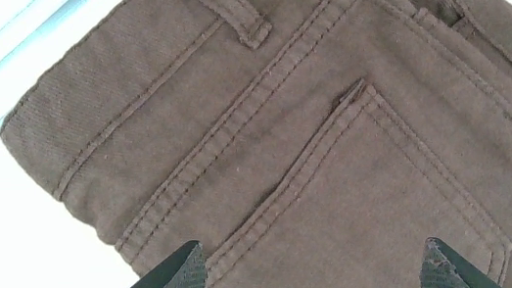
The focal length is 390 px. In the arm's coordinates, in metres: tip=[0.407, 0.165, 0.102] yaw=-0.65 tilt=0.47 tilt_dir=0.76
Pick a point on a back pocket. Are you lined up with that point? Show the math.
Back pocket: pixel (313, 279)
Spot straight below the gripper: (299, 203)
Error right in the image ≈ 0.005 m
Error up in the image ≈ -0.034 m
Image right, in the arm's axes = (cos(yaw), sin(yaw)) = (cos(-0.65), sin(-0.65)) = (0.796, -0.605)
Image up, in the arm's axes = (-sin(yaw), cos(yaw)) = (0.605, 0.796)
Move = error right × image right + error up × image up = 0.005 × (0.796, -0.605) + (-0.034) × (0.605, 0.796) = (-0.017, -0.030) m
Target = tip + move = (0.407, 0.165) + (-0.017, -0.030) = (0.390, 0.135) m
Distance to move = √((-0.017)² + (-0.030)²) = 0.034 m
Lined up (within 0.02 m)? 0.034 ≥ 0.02, so no
